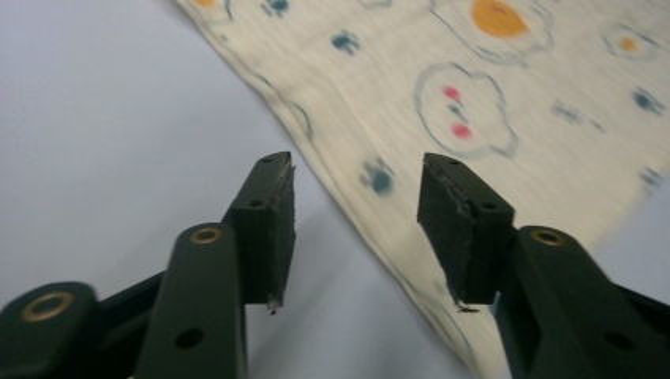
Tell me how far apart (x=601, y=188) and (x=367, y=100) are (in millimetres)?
113

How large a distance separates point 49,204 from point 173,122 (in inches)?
2.08

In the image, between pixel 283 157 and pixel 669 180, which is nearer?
pixel 283 157

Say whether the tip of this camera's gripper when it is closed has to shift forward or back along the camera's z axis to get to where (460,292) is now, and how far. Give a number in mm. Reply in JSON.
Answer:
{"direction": "back", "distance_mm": 31}

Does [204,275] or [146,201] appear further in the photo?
[146,201]

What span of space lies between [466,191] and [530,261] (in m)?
0.023

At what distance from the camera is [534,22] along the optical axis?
0.201m

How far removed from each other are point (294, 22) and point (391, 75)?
0.060 metres

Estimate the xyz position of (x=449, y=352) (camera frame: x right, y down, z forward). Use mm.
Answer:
(39, 55, 114)

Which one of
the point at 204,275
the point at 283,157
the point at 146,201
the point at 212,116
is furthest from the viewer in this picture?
the point at 212,116

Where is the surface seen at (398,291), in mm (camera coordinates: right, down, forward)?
(23, 36, 121)

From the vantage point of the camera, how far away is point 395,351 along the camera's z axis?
0.112 m

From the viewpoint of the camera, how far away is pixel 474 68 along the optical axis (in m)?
0.177

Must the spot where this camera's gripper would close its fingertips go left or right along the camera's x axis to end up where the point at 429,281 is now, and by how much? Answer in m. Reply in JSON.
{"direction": "right", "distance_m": 0.024}

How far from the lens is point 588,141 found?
0.164 metres

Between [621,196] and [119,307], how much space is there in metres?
0.192

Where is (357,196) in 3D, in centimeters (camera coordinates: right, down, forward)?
(1.0, 0.3, 13.6)

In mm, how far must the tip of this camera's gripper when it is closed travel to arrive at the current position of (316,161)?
39

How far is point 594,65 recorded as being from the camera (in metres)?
0.189

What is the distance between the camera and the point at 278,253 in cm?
8.1

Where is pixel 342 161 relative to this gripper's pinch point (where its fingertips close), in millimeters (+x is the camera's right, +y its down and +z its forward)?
(-7, -18, 31)

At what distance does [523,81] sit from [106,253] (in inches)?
7.96

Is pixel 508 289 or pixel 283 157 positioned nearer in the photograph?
pixel 508 289

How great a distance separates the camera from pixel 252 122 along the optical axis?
14.9 cm

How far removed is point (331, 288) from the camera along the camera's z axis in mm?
119

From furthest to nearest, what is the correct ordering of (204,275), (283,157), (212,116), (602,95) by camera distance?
(602,95) → (212,116) → (283,157) → (204,275)

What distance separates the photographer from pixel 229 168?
5.40 inches
